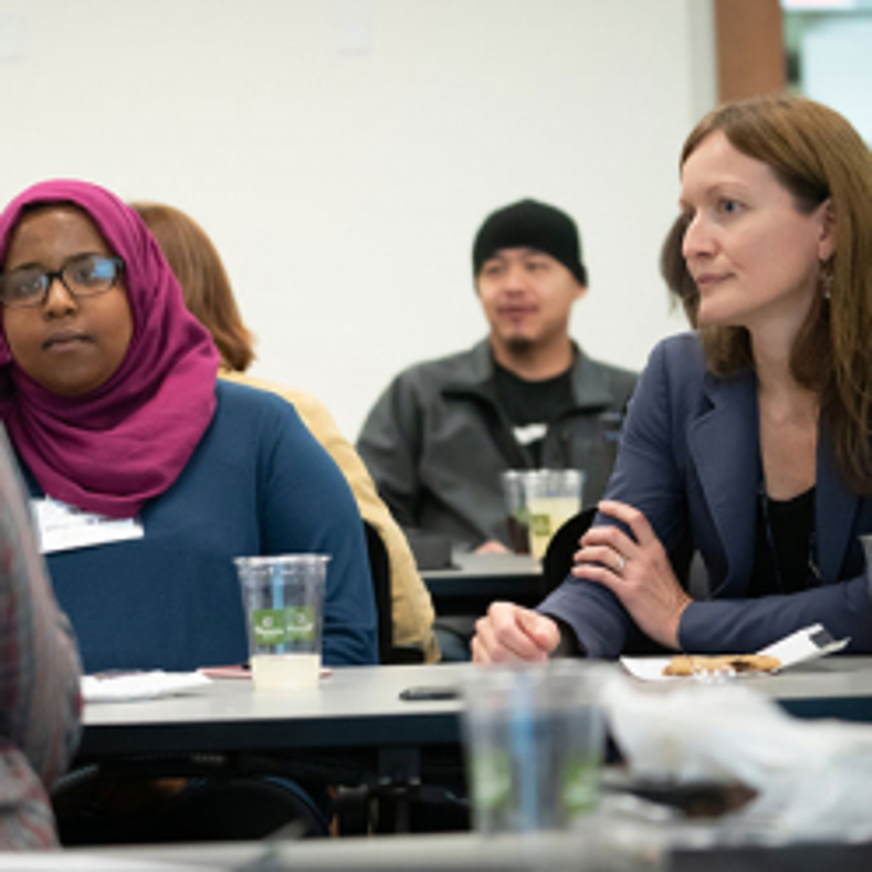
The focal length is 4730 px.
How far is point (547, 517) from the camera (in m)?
6.20
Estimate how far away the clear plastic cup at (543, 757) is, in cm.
387.6
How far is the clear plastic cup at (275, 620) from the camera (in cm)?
471.3
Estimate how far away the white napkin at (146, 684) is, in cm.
468.9
